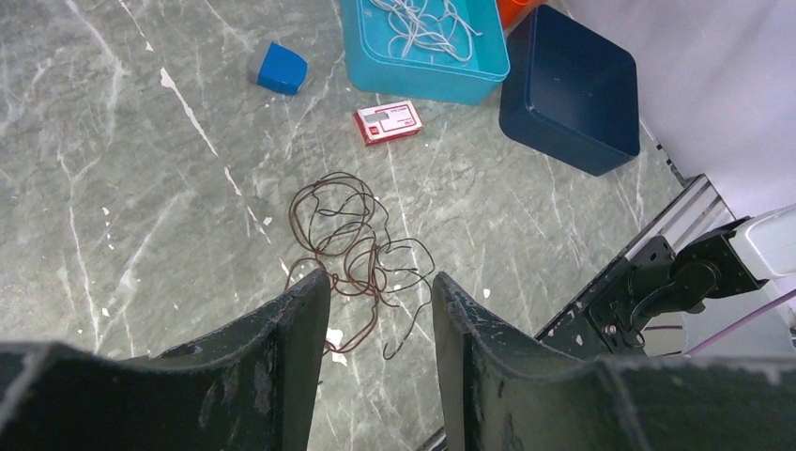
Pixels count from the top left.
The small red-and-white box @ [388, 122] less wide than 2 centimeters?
nope
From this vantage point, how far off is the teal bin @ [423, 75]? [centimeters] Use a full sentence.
The z-distance from the camera to the teal bin @ [423, 75] is 44.7 centimeters.
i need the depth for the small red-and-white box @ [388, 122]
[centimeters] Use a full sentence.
Measured from the camera, the small red-and-white box @ [388, 122] is 44.2 centimeters away.
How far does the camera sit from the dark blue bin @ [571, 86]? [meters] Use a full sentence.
From the viewpoint of this photo, the dark blue bin @ [571, 86] is 0.603 meters away.
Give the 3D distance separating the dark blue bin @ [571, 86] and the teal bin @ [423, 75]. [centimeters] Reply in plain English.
Straight-line distance, the dark blue bin @ [571, 86] to the teal bin @ [423, 75]: 28.2 centimeters.
